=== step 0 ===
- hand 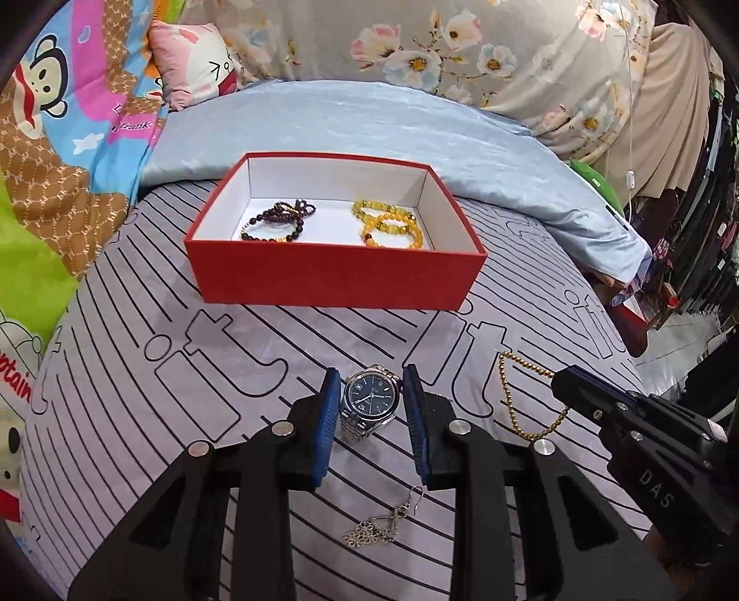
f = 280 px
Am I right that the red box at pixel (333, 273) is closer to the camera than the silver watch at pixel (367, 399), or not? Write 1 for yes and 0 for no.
0

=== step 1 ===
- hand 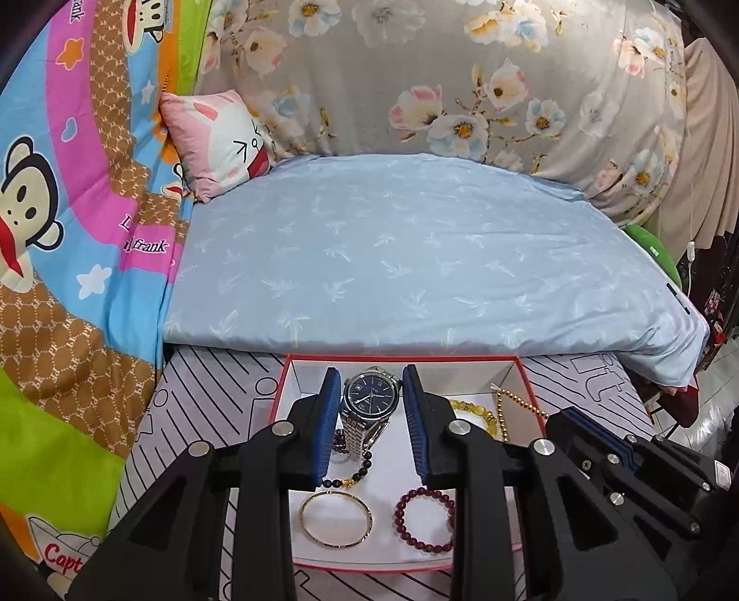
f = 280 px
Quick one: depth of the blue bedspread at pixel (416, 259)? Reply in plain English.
I'd estimate 440 millimetres.

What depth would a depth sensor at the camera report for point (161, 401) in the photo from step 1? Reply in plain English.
257 millimetres or so.

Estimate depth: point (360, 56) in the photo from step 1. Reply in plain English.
Looks like 641 millimetres.

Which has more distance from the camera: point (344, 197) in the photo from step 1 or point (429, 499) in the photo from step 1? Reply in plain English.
Point (344, 197) in the photo from step 1, I'd say.

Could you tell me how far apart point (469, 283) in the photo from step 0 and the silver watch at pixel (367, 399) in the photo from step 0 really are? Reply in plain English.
Looks like 147 millimetres.

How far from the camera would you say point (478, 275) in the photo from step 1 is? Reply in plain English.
Roughly 413 millimetres.

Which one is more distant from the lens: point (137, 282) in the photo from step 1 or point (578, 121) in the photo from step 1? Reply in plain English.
Looks like point (578, 121) in the photo from step 1.

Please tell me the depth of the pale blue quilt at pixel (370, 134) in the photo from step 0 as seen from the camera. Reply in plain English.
Estimated at 466 millimetres.

